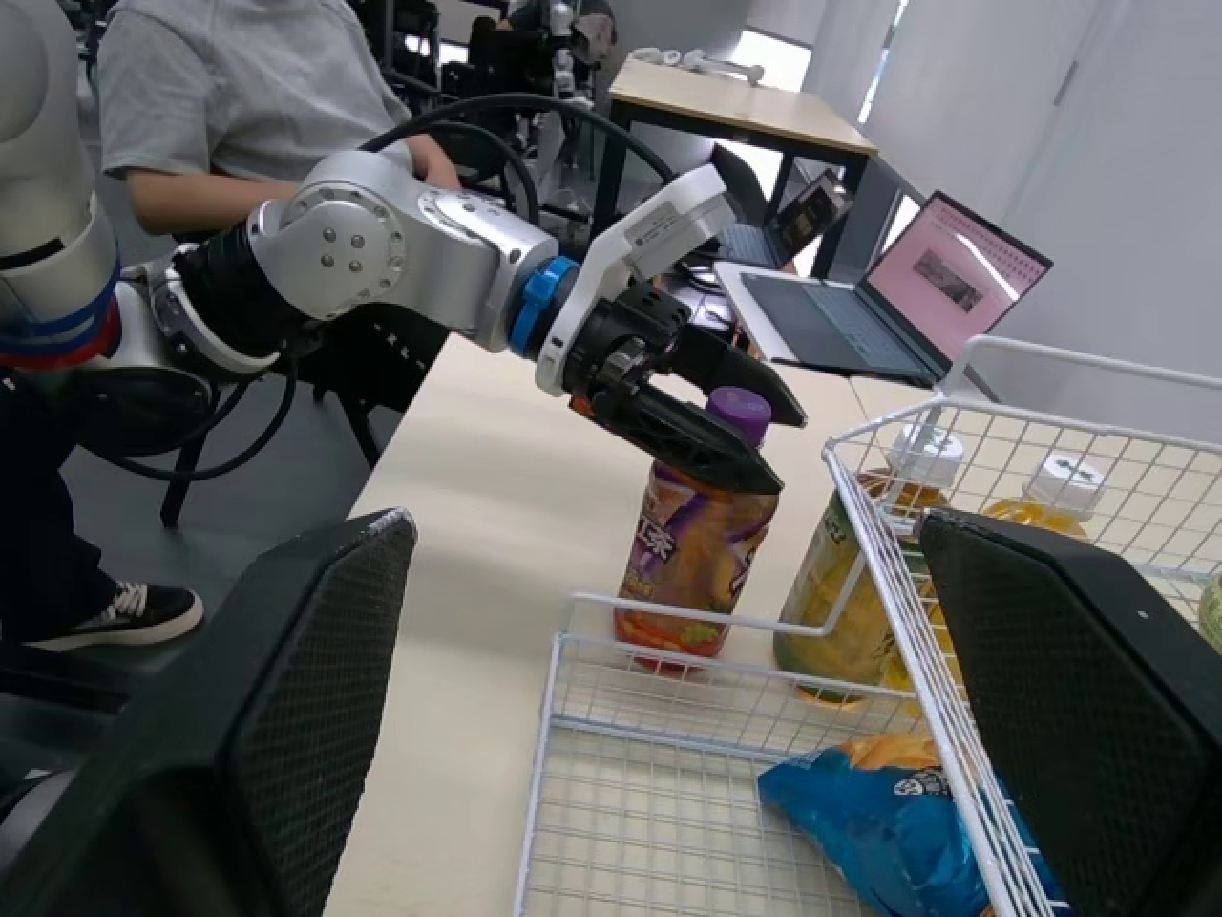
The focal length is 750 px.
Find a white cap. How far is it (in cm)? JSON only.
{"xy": [930, 463], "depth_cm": 28.5}
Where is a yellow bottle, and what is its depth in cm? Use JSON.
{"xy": [850, 654], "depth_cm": 37.2}
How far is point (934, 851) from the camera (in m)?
0.248
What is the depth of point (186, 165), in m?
0.938
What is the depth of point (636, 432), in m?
0.323
